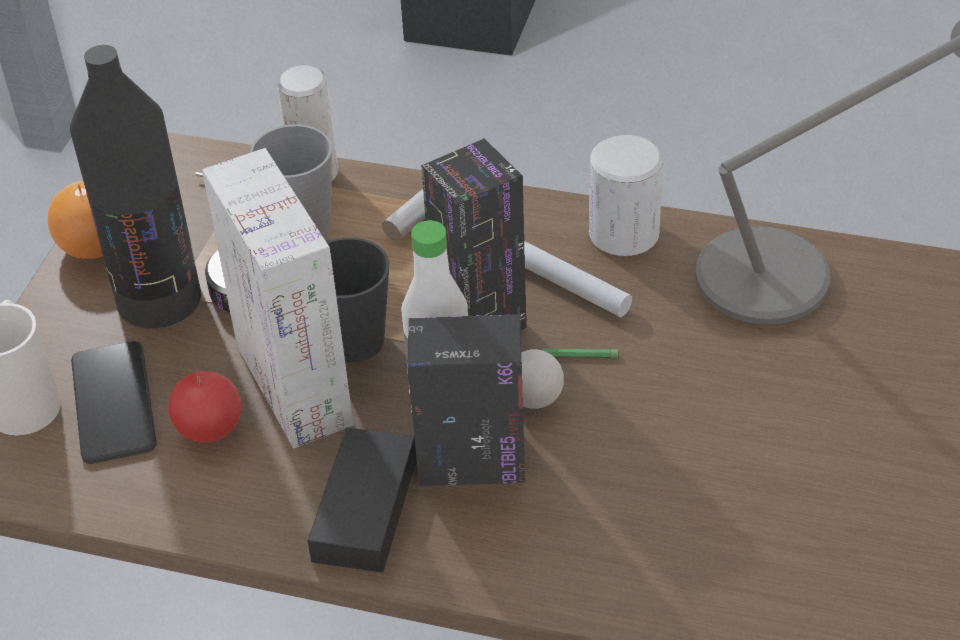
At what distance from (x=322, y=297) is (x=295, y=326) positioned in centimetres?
3.6

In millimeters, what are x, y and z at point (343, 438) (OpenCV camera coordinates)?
(-127, 110, 1586)

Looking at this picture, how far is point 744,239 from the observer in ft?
5.567

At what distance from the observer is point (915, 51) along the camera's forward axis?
3392 millimetres

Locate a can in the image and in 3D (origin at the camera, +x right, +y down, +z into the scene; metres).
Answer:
[625,195], at (0.147, -0.126, 1.727)

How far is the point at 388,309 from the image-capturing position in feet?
5.738

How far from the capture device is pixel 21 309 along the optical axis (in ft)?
5.295

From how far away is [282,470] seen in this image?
1605 millimetres

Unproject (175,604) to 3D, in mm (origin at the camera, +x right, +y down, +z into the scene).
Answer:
(-449, 419, 2519)

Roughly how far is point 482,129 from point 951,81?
918 mm

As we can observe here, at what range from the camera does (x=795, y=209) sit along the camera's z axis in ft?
10.096

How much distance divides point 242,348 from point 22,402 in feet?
0.713

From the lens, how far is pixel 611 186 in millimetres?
1724

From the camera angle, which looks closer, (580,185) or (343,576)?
(343,576)

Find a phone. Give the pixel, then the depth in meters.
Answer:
[112,402], 1.662 meters

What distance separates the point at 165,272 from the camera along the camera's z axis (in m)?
1.695

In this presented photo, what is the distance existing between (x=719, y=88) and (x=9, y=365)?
79.92 inches

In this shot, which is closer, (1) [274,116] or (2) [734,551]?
(2) [734,551]

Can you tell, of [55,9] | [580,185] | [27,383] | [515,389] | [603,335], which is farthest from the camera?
[55,9]
